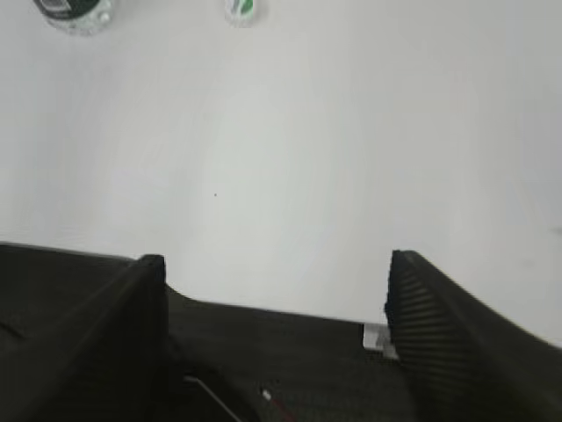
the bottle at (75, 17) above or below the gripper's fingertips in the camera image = above
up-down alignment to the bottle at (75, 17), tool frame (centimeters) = 5.8 up
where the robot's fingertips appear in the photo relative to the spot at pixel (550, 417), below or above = above
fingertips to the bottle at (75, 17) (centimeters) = 33.6
